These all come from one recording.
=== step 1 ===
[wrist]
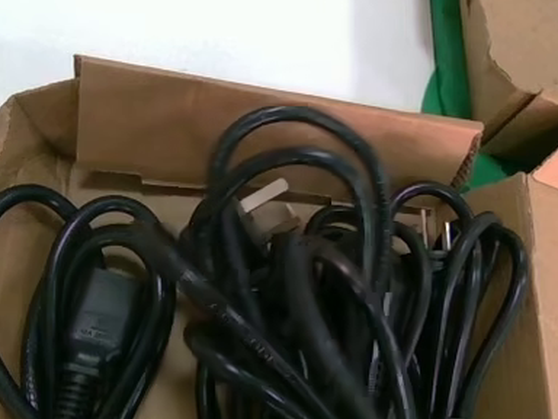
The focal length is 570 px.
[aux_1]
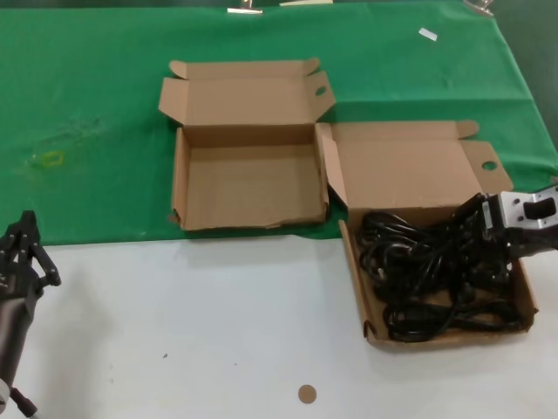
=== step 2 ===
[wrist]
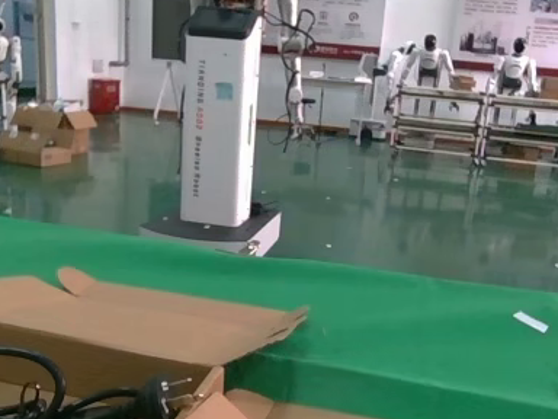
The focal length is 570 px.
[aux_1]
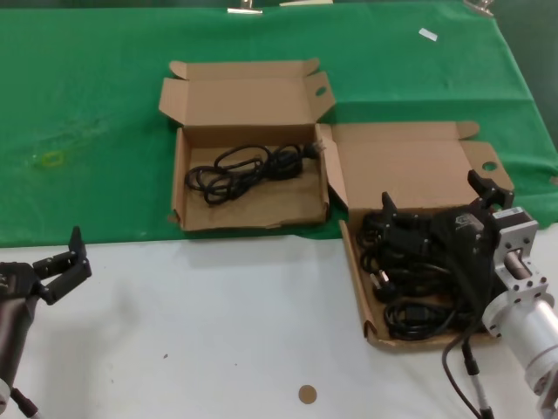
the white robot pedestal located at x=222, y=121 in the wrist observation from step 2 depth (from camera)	2.530 metres
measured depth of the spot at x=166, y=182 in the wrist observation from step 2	4.426 metres
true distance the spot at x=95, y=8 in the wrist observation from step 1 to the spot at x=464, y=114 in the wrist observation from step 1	0.201 metres
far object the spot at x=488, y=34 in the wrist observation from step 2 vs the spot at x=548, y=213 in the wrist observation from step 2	The spot at x=488, y=34 in the wrist observation from step 2
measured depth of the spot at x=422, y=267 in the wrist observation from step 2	3.089 metres
